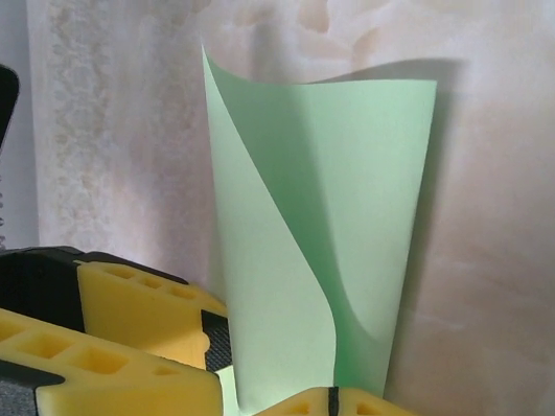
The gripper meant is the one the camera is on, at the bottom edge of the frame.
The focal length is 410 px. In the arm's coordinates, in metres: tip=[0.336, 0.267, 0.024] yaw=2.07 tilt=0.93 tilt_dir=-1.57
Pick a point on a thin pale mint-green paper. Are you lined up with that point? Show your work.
Thin pale mint-green paper: pixel (317, 162)
Where the gripper would land, going straight down: (366, 398)
Gap right in the picture ≈ -0.013 m
Gap up in the picture ≈ 0.058 m
Picture right, in the arm's axes = (cos(yaw), sin(yaw)) = (cos(2.07), sin(2.07)) = (-0.479, 0.878)
Picture up, in the arm's axes = (-sin(yaw), cos(yaw)) = (-0.878, -0.479)
Move = gap right · picture right + gap up · picture up = -0.013 · (-0.479, 0.878) + 0.058 · (-0.878, -0.479) = (-0.045, -0.039) m
Target = tip + move = (0.336, 0.267) + (-0.045, -0.039) = (0.291, 0.228) m
Length of the move = √((-0.045)² + (-0.039)²) = 0.060 m
Lined up (within 0.02 m)? 0.060 ≥ 0.02, so no
